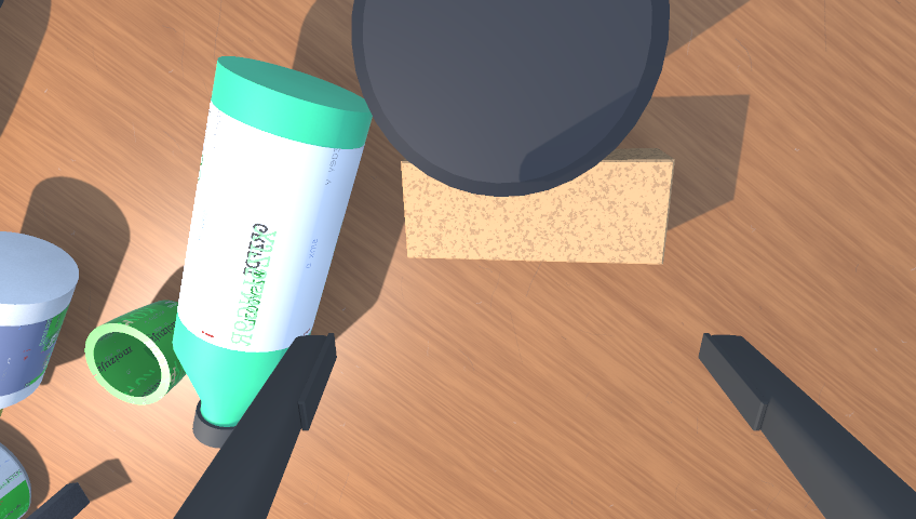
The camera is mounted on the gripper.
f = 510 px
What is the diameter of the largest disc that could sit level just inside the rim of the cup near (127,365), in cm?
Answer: 3.9 centimeters
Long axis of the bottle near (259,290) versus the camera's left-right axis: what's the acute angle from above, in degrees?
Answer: 70 degrees
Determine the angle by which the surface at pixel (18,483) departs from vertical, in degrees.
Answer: 0 degrees
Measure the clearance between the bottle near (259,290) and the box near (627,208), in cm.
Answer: 1.8 centimeters
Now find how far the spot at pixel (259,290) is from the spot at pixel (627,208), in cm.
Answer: 15.1 centimeters
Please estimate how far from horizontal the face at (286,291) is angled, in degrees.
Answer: 49 degrees
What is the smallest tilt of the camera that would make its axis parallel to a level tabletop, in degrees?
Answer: 68 degrees
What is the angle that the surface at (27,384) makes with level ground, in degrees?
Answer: 88 degrees
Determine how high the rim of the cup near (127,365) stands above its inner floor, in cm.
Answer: 3.4 centimeters
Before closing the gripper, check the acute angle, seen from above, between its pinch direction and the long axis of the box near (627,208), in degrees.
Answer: 2 degrees
